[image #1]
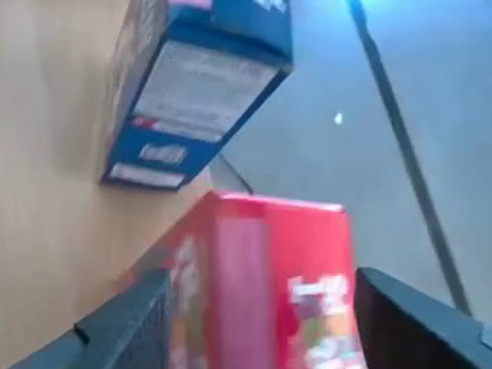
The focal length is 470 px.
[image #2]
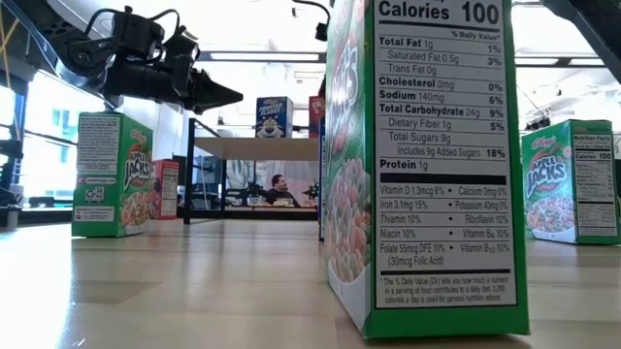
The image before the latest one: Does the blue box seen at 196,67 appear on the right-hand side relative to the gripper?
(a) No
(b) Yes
a

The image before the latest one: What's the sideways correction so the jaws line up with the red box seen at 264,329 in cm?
Left by 0.3 centimetres.

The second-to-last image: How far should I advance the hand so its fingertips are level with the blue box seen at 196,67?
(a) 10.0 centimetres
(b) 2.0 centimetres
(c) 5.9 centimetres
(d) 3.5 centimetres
c

